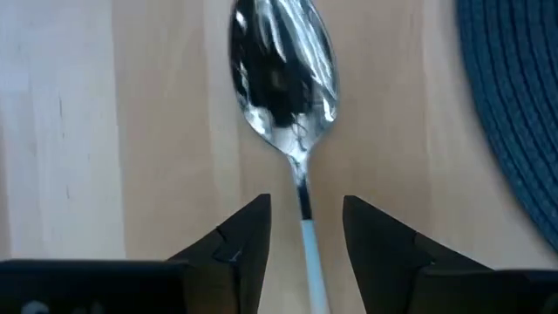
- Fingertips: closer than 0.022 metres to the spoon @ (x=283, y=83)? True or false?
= false
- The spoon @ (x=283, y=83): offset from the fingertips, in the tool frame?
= left by 0.009 metres; up by 0.045 metres; forward by 0.028 metres
